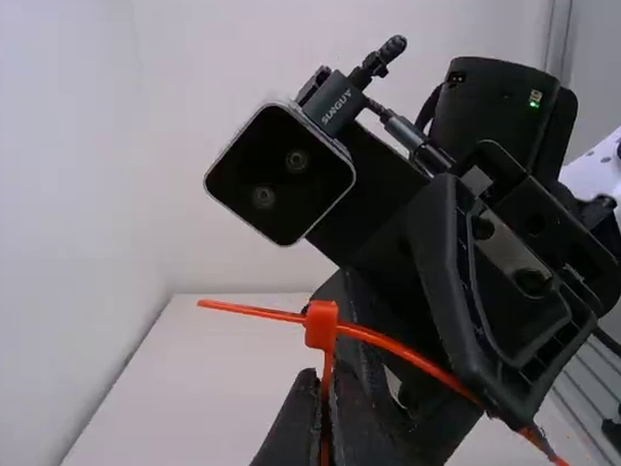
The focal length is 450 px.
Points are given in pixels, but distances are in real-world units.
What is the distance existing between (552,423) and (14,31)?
2.793 feet

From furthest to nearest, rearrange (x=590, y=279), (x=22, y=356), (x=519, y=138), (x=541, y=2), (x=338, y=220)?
(x=541, y=2) > (x=22, y=356) > (x=519, y=138) > (x=338, y=220) > (x=590, y=279)

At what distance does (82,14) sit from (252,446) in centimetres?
67.6

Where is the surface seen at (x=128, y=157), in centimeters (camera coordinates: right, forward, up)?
(-33.4, 82.1, 13.8)

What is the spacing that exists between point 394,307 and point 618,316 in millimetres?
788

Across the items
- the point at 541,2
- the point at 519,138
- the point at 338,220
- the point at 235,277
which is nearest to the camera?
the point at 338,220

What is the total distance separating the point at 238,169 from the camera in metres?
0.16

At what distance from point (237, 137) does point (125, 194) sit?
0.73m

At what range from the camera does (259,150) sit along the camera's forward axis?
0.16m

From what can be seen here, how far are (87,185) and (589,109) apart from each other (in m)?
0.90

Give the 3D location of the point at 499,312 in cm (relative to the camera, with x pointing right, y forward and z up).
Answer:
(5.7, 13.3, -2.4)

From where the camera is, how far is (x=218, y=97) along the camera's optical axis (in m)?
0.86

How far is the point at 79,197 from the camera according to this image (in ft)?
2.16

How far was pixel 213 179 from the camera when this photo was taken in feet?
0.53

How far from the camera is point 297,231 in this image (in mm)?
172

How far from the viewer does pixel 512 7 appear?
0.80 metres

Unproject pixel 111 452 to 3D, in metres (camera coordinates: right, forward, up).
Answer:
(-0.257, 0.581, -0.284)

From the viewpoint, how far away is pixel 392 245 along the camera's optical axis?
0.16m

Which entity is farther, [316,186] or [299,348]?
[299,348]

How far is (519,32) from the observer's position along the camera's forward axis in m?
0.81

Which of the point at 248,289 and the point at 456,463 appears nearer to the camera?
the point at 456,463

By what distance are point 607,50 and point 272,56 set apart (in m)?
0.62

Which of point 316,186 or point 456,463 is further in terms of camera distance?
point 456,463
